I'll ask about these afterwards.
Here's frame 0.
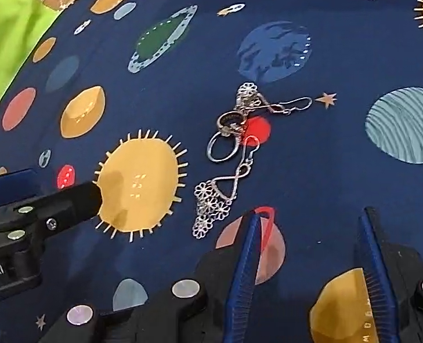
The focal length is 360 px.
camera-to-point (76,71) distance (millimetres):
303
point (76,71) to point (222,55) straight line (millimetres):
147
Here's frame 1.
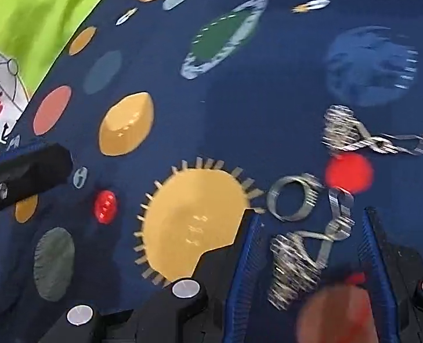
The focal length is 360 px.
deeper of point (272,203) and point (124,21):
point (124,21)
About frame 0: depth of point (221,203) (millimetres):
189
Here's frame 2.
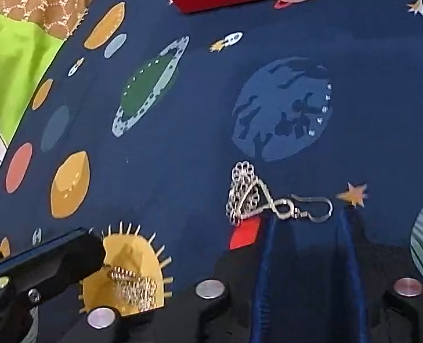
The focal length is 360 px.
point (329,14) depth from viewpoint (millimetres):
161
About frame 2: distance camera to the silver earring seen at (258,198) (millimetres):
147
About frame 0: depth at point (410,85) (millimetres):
172
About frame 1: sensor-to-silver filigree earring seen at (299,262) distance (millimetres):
145
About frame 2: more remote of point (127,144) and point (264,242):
point (127,144)
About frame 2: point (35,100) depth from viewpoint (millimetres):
340
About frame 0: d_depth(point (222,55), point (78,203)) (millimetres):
69
